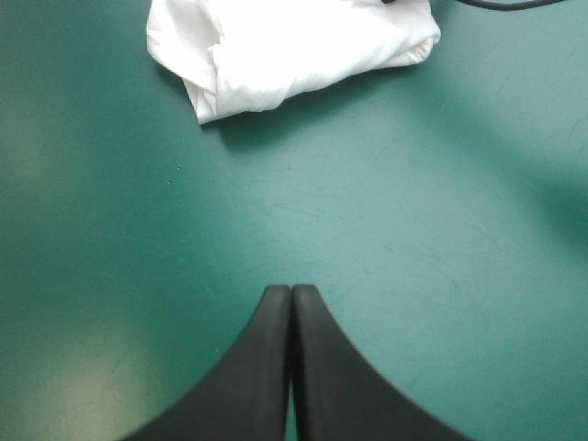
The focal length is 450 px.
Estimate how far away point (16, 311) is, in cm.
34.2
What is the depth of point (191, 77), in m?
0.359
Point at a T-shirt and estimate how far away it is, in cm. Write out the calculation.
Position in the image: (284, 51)
Edge pixels: (158, 62), (420, 62)
Size in pixels = 420 - 158 = 262 px
Real size ≈ 21.7 cm
Depth = focal length × real size / size in pixels = 450 × 21.7 / 262 = 37.3 cm
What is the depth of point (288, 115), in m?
0.379
